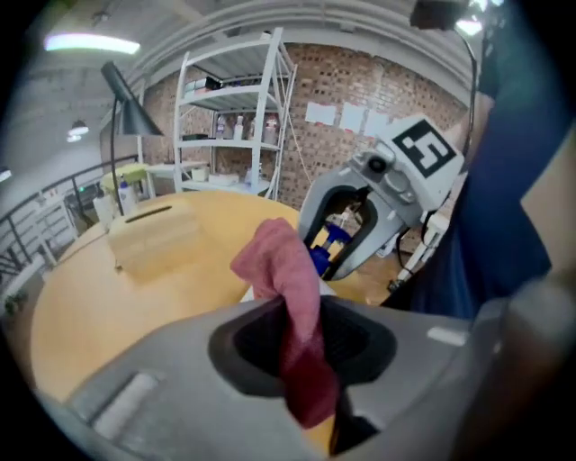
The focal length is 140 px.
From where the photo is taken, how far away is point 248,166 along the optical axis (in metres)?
1.47

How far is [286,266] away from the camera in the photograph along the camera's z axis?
96mm

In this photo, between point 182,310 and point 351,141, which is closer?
point 182,310

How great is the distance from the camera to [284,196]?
1546mm

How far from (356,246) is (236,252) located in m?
0.28

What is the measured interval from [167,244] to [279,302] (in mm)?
352

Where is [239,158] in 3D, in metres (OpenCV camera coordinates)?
(-0.646, -0.829, 1.447)

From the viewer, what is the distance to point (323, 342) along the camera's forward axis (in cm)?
8.5

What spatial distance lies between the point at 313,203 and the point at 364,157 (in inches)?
2.73

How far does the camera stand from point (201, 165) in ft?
4.54

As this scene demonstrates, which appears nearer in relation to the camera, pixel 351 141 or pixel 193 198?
pixel 193 198

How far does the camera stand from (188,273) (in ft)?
0.76

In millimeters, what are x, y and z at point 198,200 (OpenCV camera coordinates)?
(-434, -128, 535)

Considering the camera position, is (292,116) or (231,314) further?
(292,116)

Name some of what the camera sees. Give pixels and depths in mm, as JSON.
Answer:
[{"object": "cloth", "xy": [288, 297], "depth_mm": 89}]

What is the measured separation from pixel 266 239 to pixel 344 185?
0.304 feet

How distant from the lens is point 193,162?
1.42m

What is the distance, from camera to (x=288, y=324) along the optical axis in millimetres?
88
